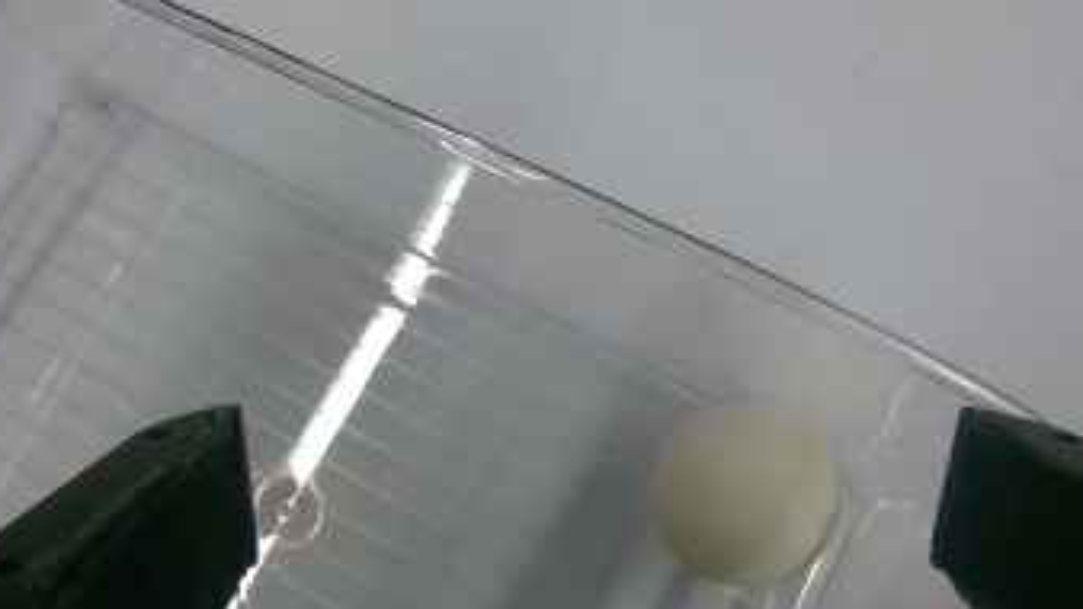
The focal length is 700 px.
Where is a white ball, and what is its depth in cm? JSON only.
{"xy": [744, 469], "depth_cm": 17.8}
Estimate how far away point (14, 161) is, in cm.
21.0
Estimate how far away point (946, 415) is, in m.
0.18
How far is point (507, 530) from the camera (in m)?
0.18
